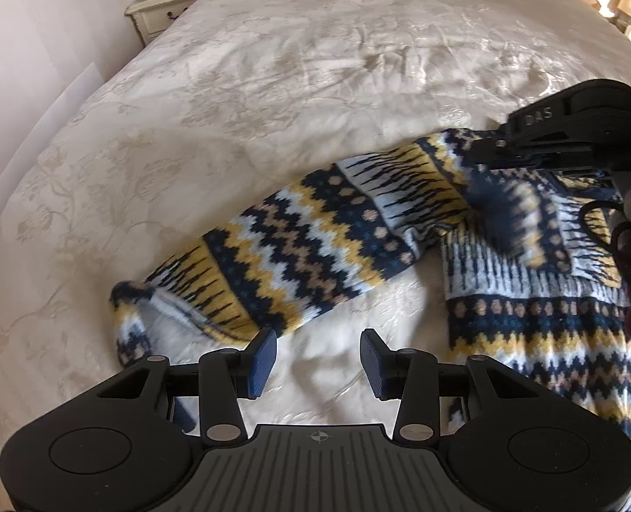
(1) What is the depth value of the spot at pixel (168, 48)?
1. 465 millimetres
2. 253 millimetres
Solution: 1.
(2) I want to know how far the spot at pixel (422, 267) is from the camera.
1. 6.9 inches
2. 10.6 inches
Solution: 2.
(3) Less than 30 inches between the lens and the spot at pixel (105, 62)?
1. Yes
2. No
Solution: 2.
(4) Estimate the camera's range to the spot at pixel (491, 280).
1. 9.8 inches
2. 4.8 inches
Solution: 1.
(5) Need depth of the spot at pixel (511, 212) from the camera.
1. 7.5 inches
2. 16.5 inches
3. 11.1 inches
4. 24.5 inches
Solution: 3.
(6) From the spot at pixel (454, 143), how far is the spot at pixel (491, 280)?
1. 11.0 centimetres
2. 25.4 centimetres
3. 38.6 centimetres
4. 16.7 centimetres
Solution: 4.
